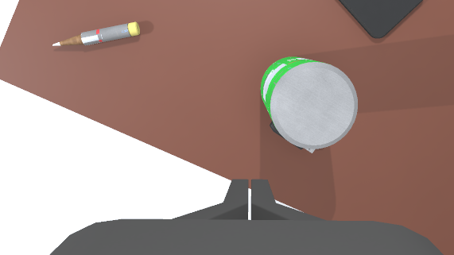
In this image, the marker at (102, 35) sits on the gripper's left.
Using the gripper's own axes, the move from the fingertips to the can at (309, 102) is 43 millimetres right, 10 millimetres up and 141 millimetres forward.
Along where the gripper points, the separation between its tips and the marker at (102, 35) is 243 millimetres.
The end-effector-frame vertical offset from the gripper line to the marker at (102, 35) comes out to 58 millimetres up.
